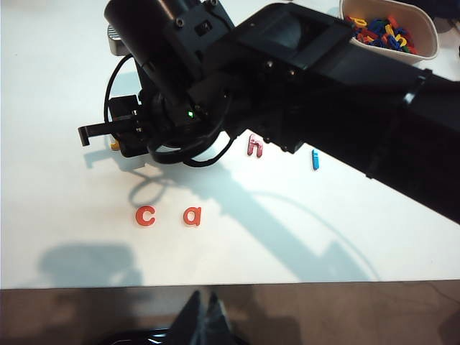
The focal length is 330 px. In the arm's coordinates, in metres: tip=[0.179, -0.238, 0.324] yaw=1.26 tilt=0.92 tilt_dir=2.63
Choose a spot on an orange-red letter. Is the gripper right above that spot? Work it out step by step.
Orange-red letter: at (141, 221)
Spot straight below the gripper: (145, 304)
Offset right in the picture: about -0.029 m
Offset up in the picture: about 0.093 m
Picture right, in the arm's axes = (cos(yaw), sin(yaw)) = (cos(1.26), sin(1.26)) = (0.306, 0.952)
Picture up, in the arm's axes = (-sin(yaw), cos(yaw)) = (-0.952, 0.306)
Move = offset right * picture right + offset up * picture up = -0.029 * (0.306, 0.952) + 0.093 * (-0.952, 0.306) = (-0.097, 0.001) m
Target = tip + move = (0.179, -0.238) + (-0.097, 0.001) = (0.082, -0.237) m
Length of the move = sqrt((-0.097)^2 + 0.001^2) = 0.097 m
Lined up (within 0.02 m)? 0.097 >= 0.02, so no
